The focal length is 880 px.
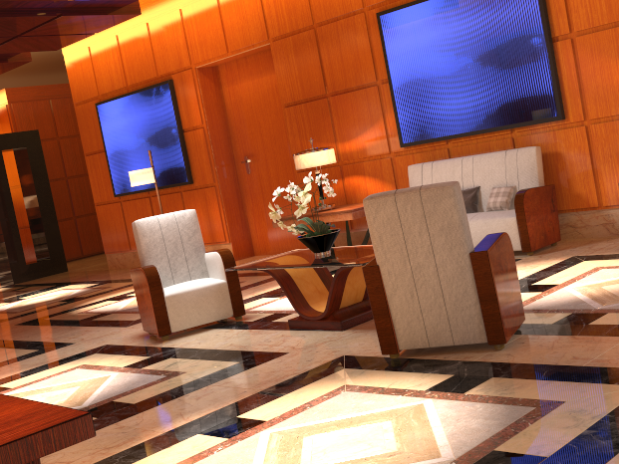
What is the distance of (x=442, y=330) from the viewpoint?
16.0 feet

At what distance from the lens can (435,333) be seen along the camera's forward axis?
490 cm

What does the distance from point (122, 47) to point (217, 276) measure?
21.5 ft

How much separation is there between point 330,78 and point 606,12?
11.4 feet

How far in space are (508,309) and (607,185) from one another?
3.47 metres

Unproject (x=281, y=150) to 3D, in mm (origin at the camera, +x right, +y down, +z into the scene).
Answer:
(-357, -1050, 11430)

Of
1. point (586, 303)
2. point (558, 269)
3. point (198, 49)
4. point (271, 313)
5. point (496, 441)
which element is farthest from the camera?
point (198, 49)

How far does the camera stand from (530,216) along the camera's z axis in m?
7.68

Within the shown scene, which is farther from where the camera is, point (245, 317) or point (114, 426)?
point (245, 317)

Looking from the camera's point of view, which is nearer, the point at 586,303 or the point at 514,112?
the point at 586,303

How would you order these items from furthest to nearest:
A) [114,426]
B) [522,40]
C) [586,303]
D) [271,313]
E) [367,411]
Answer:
[522,40] → [271,313] → [586,303] → [114,426] → [367,411]

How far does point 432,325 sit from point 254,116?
285 inches

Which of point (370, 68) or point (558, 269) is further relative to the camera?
point (370, 68)

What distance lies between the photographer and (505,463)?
127 inches

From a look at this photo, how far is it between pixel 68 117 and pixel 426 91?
35.5ft

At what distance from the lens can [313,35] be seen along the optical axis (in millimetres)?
10094

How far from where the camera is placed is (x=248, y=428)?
4302mm

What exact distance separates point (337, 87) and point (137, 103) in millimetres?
3965

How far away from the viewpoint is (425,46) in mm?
8919

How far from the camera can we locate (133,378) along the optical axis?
5.94m

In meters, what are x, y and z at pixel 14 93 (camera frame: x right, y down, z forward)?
(-5.64, -2.67, 17.30)

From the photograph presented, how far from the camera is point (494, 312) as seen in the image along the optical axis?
470 centimetres

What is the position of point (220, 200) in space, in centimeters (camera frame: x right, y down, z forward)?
(-119, -42, 1198)
